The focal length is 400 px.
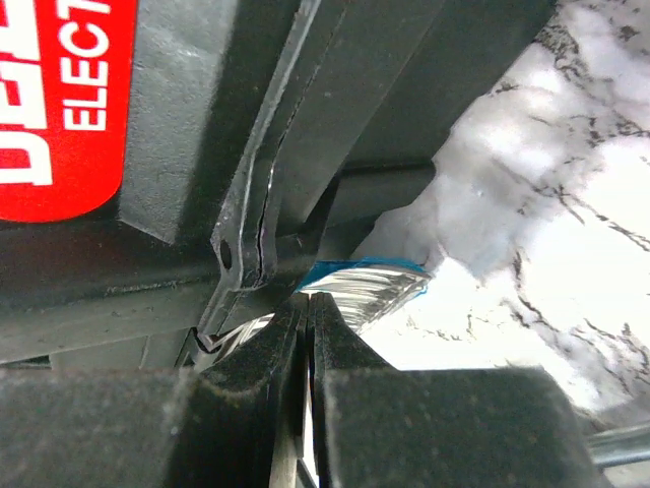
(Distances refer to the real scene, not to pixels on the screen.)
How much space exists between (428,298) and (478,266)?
32 millimetres

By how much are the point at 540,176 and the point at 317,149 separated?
96mm

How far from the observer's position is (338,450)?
2.9cm

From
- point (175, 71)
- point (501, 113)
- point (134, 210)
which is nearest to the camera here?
point (175, 71)

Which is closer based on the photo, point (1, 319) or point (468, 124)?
point (1, 319)

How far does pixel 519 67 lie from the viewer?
135 mm

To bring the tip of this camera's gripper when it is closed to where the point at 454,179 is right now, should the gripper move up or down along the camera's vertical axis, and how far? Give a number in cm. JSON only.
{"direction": "up", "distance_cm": 4.7}

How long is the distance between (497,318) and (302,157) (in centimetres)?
11.9

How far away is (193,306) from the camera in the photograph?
0.10m

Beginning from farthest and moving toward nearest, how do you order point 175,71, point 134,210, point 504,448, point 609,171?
point 609,171 → point 134,210 → point 175,71 → point 504,448

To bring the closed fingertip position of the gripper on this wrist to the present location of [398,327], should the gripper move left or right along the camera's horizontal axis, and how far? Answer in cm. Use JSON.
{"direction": "right", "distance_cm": 4.2}

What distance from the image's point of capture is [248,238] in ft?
0.26

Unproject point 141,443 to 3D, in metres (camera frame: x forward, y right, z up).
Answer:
(0.030, -0.014, -0.015)

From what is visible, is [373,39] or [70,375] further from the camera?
[373,39]

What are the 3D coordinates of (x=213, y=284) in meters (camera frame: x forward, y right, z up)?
(0.091, -0.026, -0.009)

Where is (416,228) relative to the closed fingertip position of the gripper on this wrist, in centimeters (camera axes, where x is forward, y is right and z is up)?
(3.3, 4.7, 2.8)

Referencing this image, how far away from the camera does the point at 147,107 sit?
64 millimetres

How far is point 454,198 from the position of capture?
0.537 feet

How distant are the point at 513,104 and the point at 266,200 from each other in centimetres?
10.7

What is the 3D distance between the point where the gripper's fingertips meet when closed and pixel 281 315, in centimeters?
3.8

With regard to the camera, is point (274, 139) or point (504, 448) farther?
point (274, 139)

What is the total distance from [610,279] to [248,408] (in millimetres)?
127

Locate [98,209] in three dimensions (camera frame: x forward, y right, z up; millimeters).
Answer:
(85, -49, 8)

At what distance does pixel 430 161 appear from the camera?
16.5cm

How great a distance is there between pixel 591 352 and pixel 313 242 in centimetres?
10.4

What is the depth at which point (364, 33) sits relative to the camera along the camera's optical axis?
0.197ft

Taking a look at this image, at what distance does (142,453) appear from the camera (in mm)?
29
